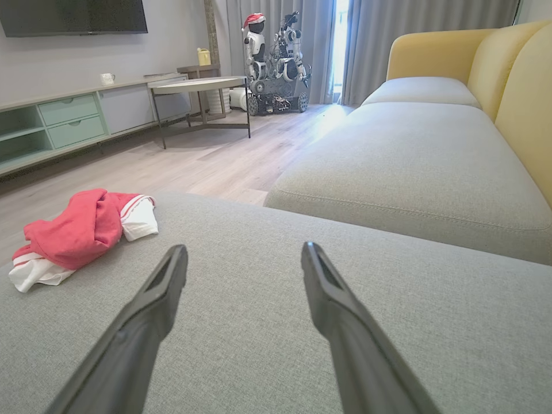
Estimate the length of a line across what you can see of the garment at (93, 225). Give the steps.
True span ≈ 22.7 cm
Opposite edges: (14, 266), (149, 196)
Span in the image = √((149 − 14)² + (266 − 196)²) = 152 px
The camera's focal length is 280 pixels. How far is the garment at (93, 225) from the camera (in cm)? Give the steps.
Distance from the camera = focal length × true span / span in the image = 280 × 22.7 / 152 = 41.8 cm
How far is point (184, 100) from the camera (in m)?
2.800
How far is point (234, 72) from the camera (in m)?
3.725
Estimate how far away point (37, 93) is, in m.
2.005
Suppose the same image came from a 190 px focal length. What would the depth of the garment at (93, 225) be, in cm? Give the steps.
Distance from the camera = focal length × true span / span in the image = 190 × 22.7 / 152 = 28.4 cm
